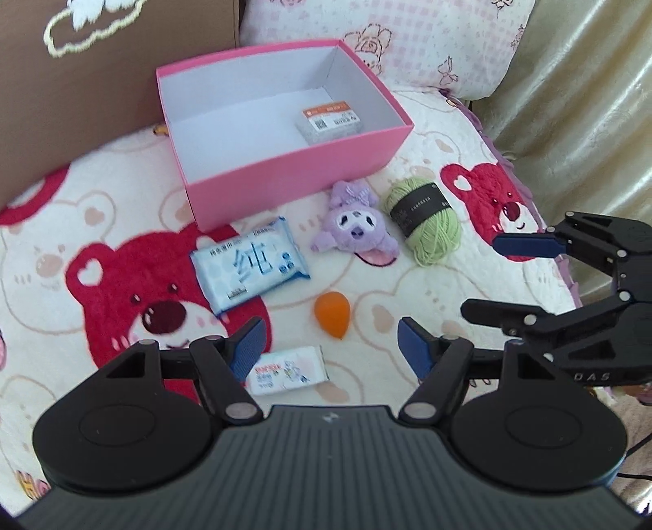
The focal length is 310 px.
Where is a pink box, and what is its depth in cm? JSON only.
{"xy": [234, 105], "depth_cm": 43.3}
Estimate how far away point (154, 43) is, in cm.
26.8
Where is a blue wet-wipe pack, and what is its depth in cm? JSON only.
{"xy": [234, 271], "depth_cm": 33.3}
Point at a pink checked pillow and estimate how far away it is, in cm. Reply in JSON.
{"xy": [456, 45], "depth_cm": 47.6}
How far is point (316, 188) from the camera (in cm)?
40.0
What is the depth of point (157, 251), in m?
0.328
